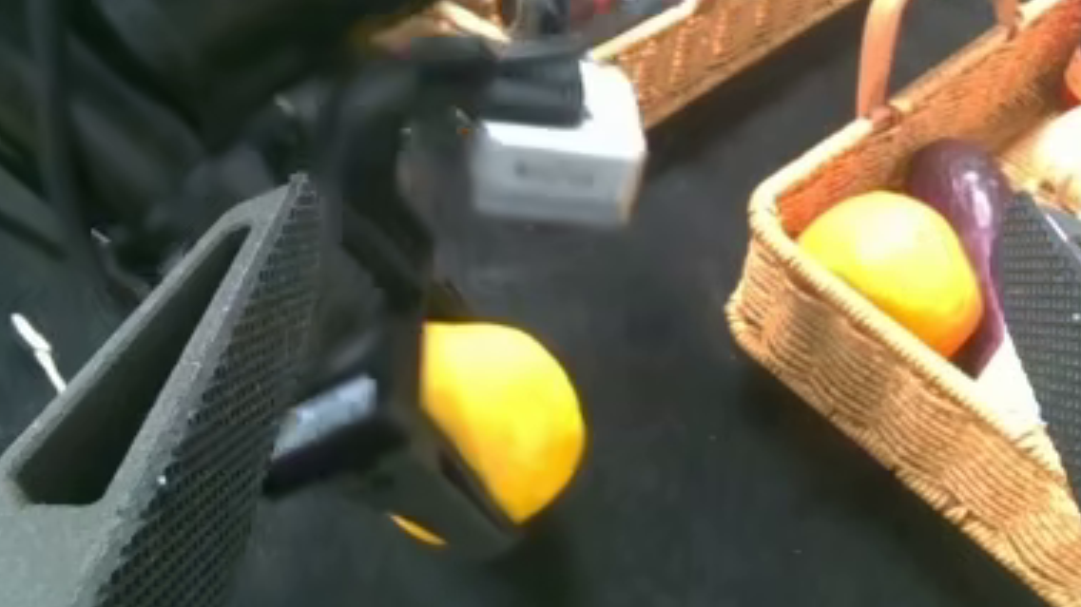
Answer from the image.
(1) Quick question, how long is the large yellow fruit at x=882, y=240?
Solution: Measured along its longest side, the large yellow fruit at x=882, y=240 is about 6.6 cm.
